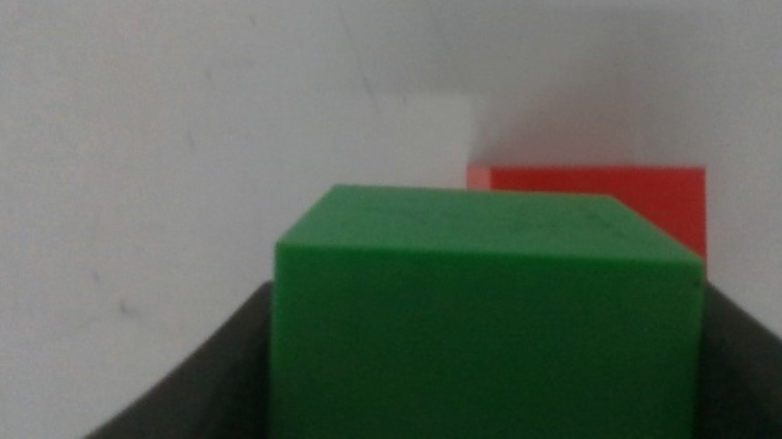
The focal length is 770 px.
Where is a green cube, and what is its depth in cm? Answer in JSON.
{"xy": [487, 311], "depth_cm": 9.8}
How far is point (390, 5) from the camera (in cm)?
22.6
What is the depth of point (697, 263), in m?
0.10
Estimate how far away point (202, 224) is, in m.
0.22
